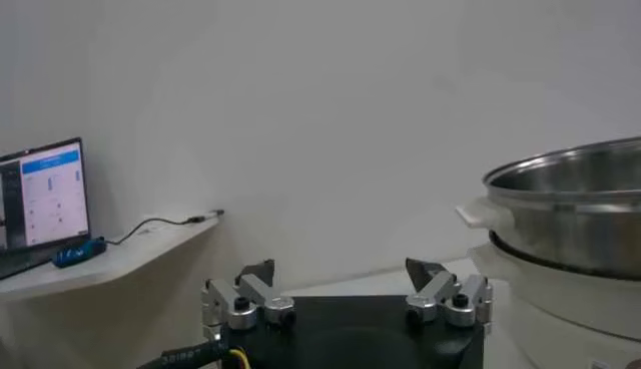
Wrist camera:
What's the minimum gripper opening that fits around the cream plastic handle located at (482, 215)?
About 5.9 cm
